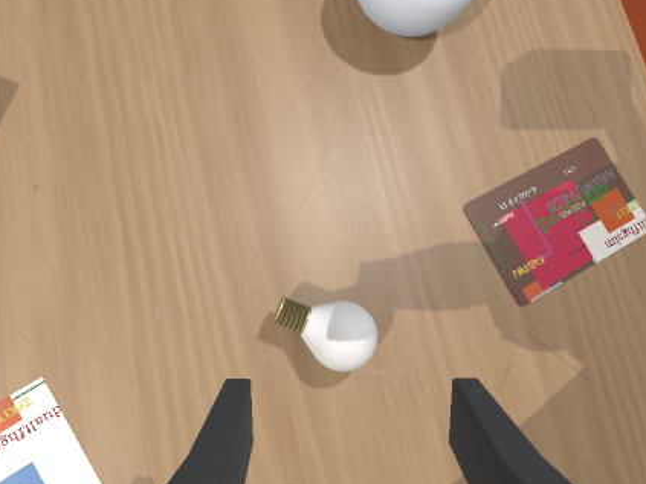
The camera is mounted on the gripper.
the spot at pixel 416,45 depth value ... 24.3 cm
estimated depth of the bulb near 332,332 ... 17.8 cm
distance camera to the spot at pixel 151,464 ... 17.9 cm
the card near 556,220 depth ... 23.7 cm
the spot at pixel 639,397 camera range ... 22.7 cm
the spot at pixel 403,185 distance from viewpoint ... 22.5 cm
